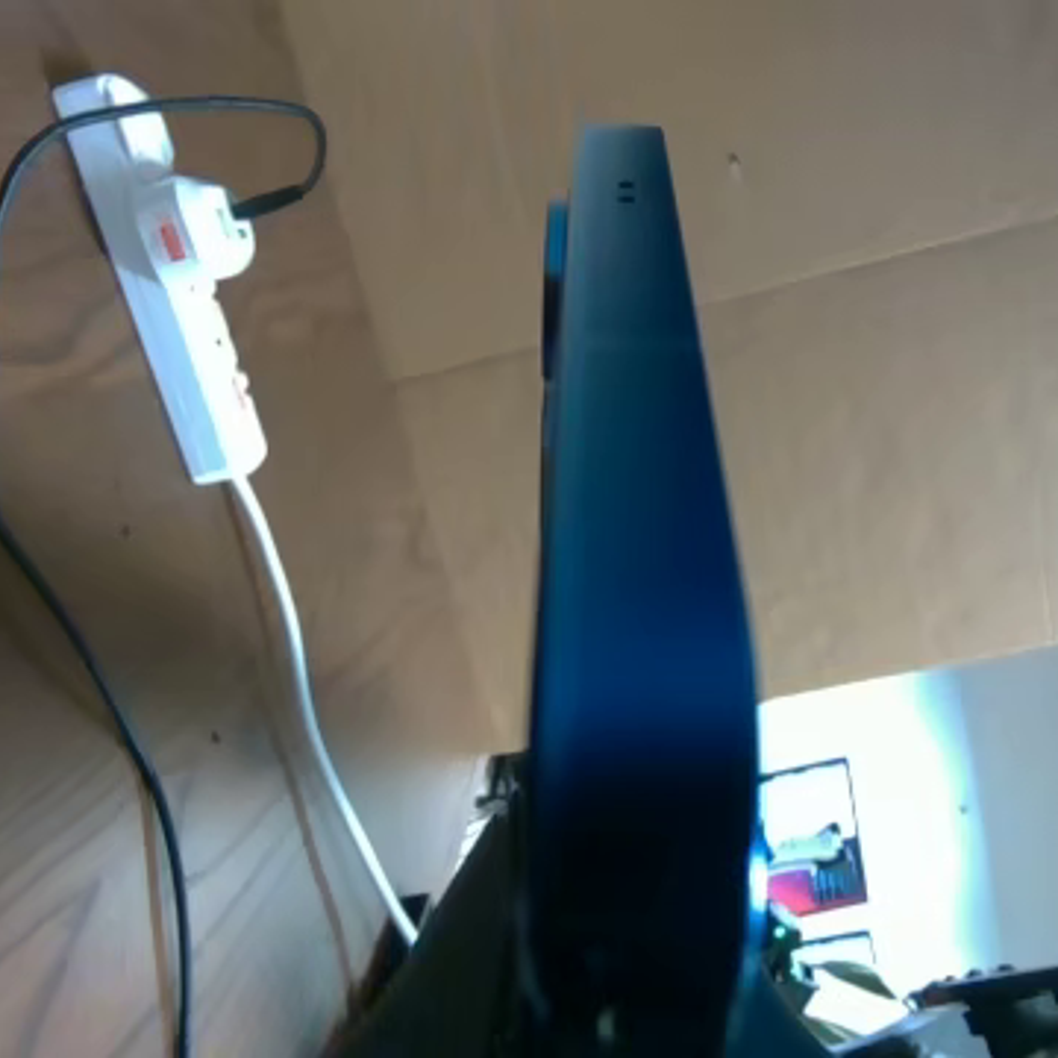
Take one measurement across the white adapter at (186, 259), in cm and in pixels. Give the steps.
Real size ≈ 18.5 cm
Opposite edges: (133, 118), (261, 459)
Size in pixels = √((261 - 133)² + (459 - 118)²) = 364 px
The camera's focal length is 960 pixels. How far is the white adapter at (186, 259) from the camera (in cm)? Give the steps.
Depth = focal length × real size / size in pixels = 960 × 18.5 / 364 = 48.8 cm
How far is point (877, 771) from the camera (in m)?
3.440
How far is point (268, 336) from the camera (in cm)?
66.0
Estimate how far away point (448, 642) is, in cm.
93.8
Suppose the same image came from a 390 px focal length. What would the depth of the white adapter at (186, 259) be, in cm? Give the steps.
Depth = focal length × real size / size in pixels = 390 × 18.5 / 364 = 19.8 cm
